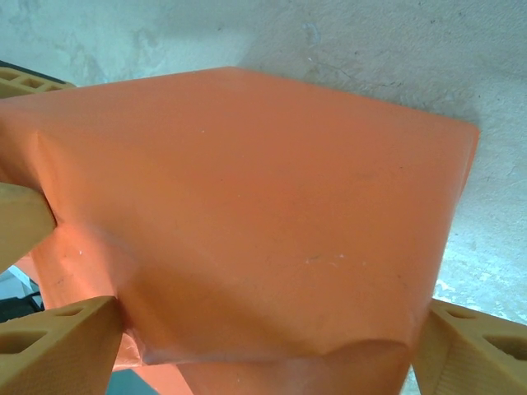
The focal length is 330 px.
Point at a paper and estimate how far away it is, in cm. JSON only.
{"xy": [247, 206], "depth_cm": 8.3}
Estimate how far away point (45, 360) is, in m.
0.06
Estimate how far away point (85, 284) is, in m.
0.10
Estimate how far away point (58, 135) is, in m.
0.10
